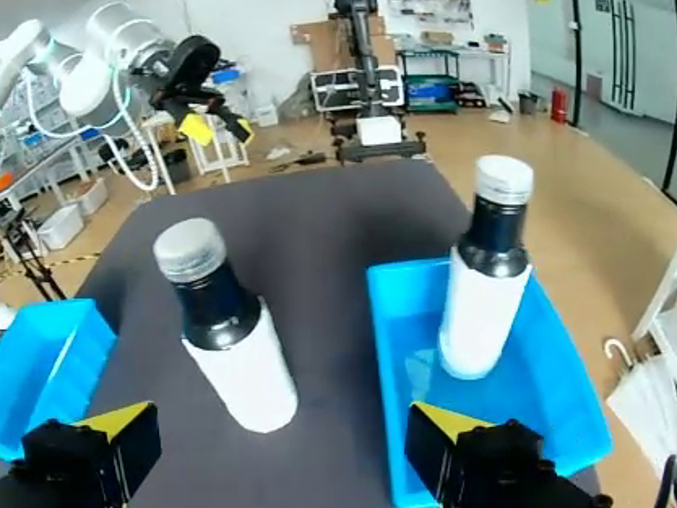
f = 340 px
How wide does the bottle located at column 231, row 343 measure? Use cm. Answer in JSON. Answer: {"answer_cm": 6.3}
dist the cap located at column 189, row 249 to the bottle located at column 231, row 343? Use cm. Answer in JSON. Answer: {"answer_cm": 6.9}
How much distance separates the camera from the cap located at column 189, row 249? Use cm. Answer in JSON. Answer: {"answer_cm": 18.3}
